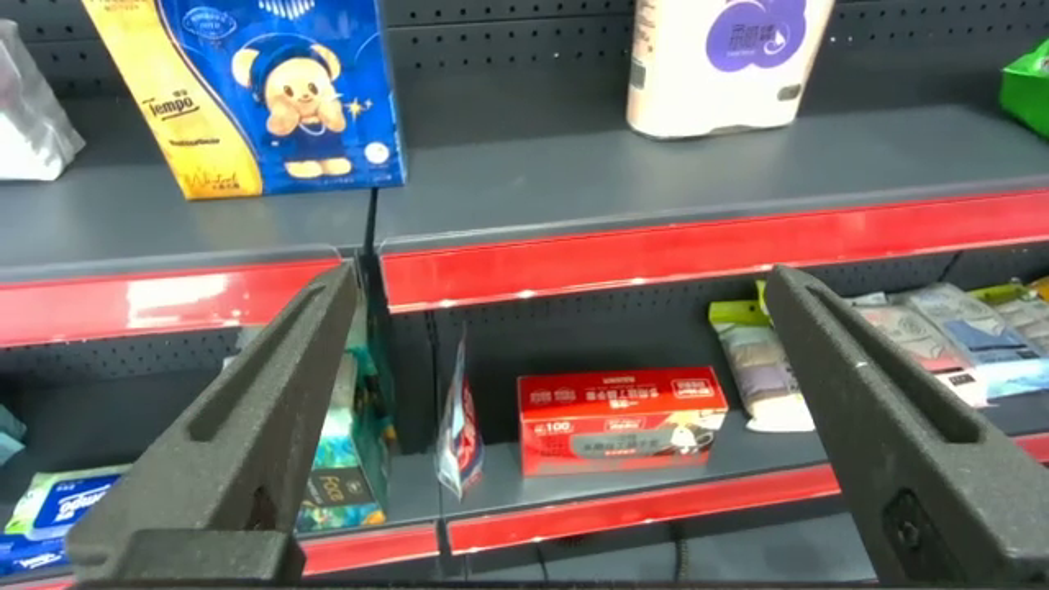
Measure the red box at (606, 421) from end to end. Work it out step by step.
Physical size: about 23.9 cm
Opposite edges: (519, 426), (722, 415)
Size in the image = sqrt((722 - 519)^2 + (426 - 415)^2) = 203 px
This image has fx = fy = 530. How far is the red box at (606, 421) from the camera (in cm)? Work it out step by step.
Depth = focal length * physical size / size in the image = 530 * 23.9 / 203 = 62.4 cm
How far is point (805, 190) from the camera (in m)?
0.401
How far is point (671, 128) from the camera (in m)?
0.458
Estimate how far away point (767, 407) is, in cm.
73.2
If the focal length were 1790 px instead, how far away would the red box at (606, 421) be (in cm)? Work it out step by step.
Depth = focal length * physical size / size in the image = 1790 * 23.9 / 203 = 210.7 cm
